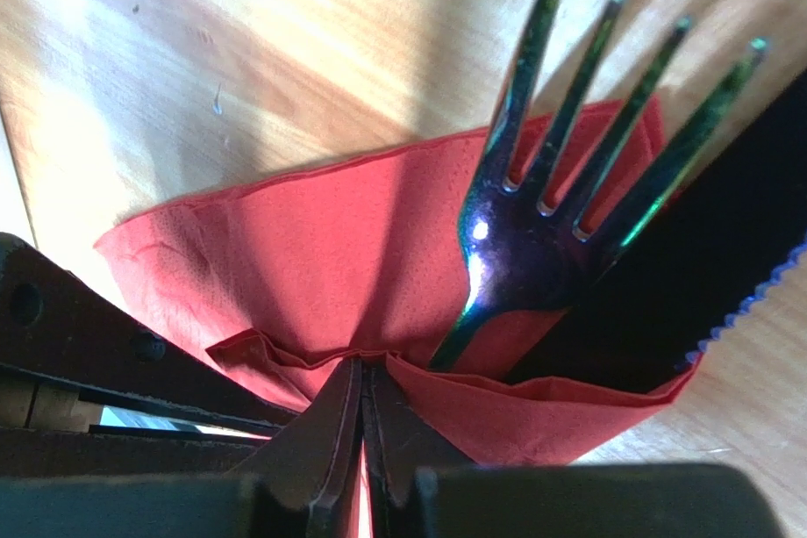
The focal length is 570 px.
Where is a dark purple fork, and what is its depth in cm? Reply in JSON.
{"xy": [538, 262], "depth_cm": 9.1}
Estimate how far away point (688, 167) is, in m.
0.069
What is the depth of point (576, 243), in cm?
8.5
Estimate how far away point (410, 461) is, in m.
0.083
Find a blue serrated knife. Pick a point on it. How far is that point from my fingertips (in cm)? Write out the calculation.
Where the fingertips would meet: pixel (366, 373), depth ≈ 14.9 cm
Blue serrated knife: pixel (745, 220), depth ≈ 6.8 cm
Ahead = object depth − fingertip depth = 6.8 − 14.9 = -8.1 cm
Right of the fingertips ≈ 4.6 cm
Down from the fingertips ≈ -2.8 cm
Distance = √(ahead² + right² + down²) = √((-8.1)² + 4.6² + (-2.8)²) = 9.7 cm
